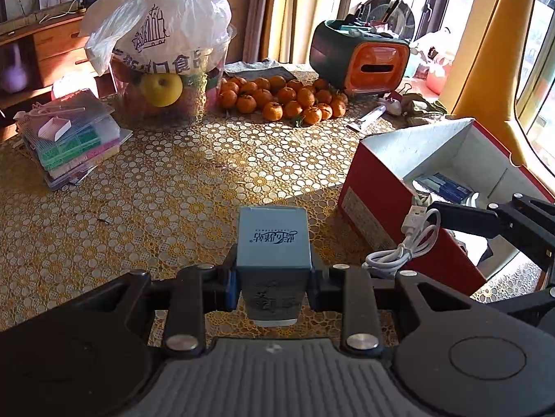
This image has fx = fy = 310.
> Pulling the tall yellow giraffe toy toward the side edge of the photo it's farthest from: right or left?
left
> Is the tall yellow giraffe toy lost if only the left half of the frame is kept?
yes
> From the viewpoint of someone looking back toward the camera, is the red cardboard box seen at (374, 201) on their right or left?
left
